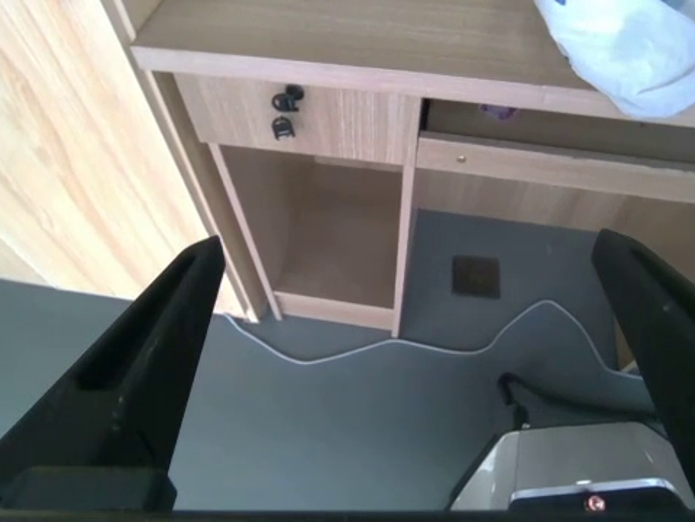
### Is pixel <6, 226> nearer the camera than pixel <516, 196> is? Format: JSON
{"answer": true}

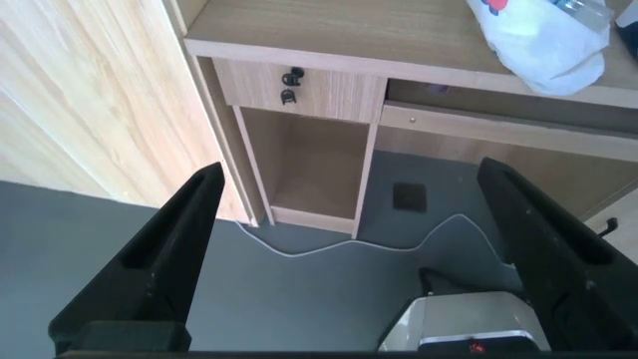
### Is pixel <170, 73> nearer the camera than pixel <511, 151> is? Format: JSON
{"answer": true}

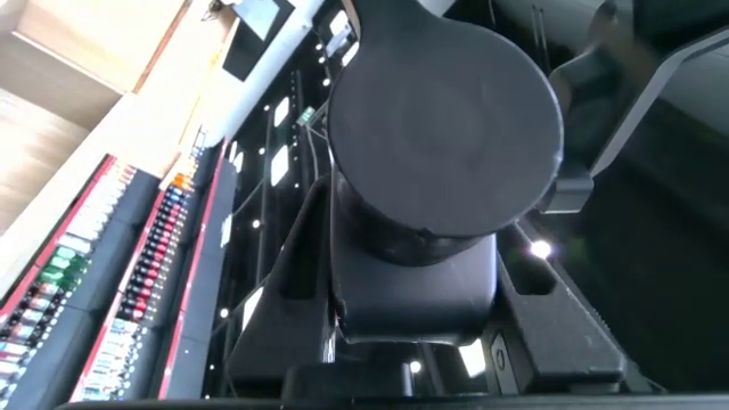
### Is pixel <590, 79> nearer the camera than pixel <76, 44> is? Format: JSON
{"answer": true}

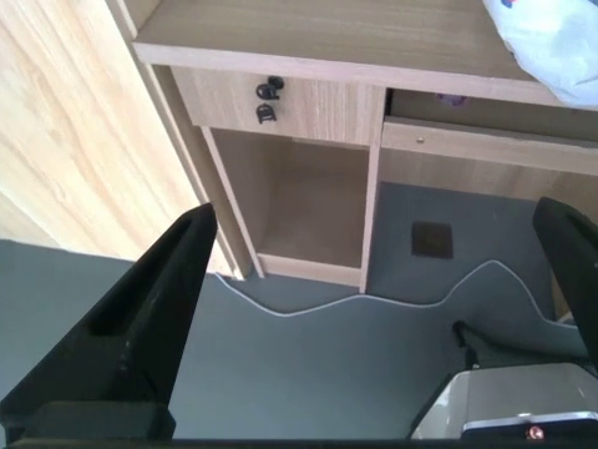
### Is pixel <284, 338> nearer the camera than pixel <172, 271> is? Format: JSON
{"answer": false}

